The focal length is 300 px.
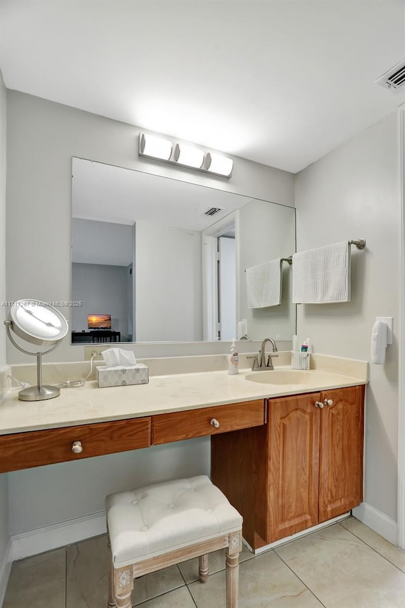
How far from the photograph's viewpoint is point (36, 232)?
1.49 metres

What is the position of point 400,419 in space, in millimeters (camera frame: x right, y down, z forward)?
(994, 579, 1516)

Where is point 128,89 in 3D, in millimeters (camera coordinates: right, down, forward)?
(-351, -1019, 1439)

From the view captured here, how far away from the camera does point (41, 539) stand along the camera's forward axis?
1.45 meters

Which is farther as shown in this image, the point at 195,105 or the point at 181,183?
the point at 181,183

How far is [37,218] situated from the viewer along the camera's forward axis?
150 centimetres

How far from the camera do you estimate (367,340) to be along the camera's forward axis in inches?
66.9

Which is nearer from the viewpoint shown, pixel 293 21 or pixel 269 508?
pixel 293 21

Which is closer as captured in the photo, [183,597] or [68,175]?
[183,597]

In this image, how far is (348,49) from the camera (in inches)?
48.6

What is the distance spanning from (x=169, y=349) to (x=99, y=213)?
0.86 m

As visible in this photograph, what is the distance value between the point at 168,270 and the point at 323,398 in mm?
1099

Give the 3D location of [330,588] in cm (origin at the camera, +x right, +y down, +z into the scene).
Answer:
(54, 120, 128)

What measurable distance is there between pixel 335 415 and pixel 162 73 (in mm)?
1843

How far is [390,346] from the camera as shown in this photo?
5.15ft

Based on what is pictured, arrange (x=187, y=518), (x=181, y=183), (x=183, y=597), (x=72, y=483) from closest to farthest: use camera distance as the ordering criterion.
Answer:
1. (x=187, y=518)
2. (x=183, y=597)
3. (x=72, y=483)
4. (x=181, y=183)

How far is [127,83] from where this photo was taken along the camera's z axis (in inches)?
55.2

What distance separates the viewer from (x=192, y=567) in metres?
1.40

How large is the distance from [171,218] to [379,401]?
1.56 metres

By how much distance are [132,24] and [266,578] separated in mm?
2319

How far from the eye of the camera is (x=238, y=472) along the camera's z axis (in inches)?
61.6

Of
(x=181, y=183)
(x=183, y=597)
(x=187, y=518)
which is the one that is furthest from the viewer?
(x=181, y=183)

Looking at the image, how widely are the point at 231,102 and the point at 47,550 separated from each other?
2.38 m
